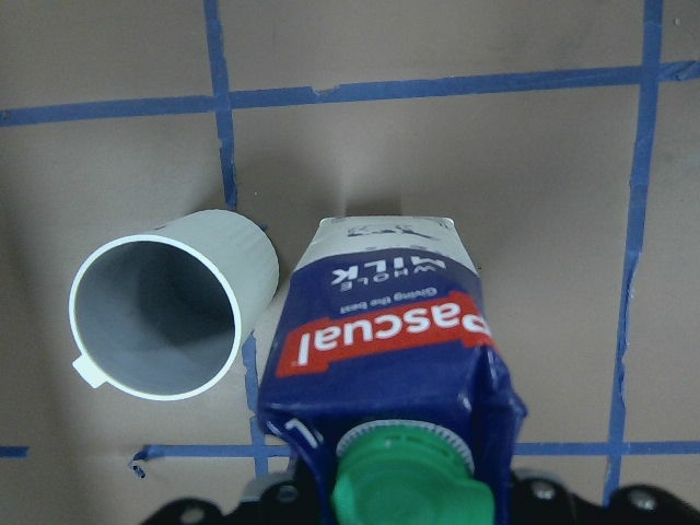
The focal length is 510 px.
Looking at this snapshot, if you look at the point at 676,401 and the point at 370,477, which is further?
the point at 676,401

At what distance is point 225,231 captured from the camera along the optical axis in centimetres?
27.4

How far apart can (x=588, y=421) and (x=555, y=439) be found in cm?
2.5

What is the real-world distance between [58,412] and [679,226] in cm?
43.3

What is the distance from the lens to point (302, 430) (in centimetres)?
11.9

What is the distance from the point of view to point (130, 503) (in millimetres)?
380

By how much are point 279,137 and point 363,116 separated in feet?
0.170

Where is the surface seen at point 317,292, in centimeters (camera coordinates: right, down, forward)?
(-1.2, 1.1, 15.9)

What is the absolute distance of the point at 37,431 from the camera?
1.209ft

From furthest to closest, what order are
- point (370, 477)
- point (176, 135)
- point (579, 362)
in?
1. point (579, 362)
2. point (176, 135)
3. point (370, 477)

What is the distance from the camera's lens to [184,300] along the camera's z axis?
0.330 m

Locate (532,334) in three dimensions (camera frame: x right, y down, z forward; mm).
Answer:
(113, 48, 325)

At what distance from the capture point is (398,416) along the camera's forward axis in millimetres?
118

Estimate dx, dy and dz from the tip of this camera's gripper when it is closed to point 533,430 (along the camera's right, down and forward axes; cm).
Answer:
(10.9, 5.6, 18.3)

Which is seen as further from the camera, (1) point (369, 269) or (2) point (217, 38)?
(2) point (217, 38)

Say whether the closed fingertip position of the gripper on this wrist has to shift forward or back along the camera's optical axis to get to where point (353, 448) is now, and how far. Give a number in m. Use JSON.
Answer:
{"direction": "back", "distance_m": 0.043}

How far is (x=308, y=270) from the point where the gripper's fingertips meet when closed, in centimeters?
6.6

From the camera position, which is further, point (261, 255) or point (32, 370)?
point (32, 370)

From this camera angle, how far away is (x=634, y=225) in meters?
0.303

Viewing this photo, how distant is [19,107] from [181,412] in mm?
224

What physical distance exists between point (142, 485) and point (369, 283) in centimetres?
31.6

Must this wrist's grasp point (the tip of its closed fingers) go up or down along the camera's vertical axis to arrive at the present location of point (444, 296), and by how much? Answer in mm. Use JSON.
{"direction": "up", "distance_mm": 49}

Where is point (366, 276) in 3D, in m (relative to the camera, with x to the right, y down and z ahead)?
(0.003, 0.005, 0.162)

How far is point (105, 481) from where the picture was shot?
14.81 inches

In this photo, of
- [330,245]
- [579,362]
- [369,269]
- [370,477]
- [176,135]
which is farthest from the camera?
[579,362]

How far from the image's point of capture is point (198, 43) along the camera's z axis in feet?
0.959

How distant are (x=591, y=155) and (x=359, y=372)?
0.236 m
